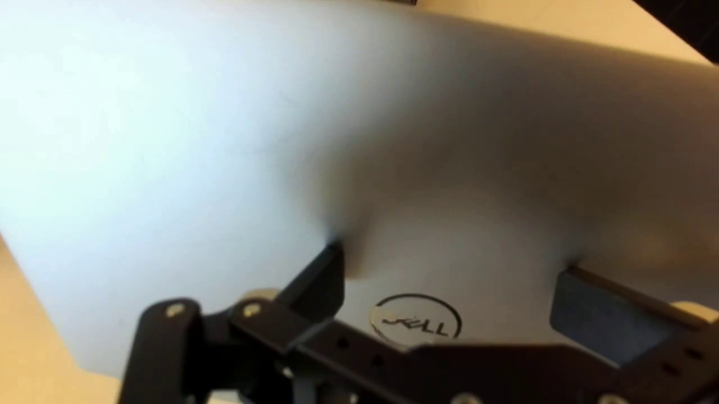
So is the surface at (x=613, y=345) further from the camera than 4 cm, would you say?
Yes
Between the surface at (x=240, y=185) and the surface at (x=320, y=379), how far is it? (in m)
0.076 m
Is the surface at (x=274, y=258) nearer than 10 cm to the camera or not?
No
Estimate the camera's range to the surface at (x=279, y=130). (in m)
0.127 m
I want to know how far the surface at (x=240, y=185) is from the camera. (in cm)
14.0 cm
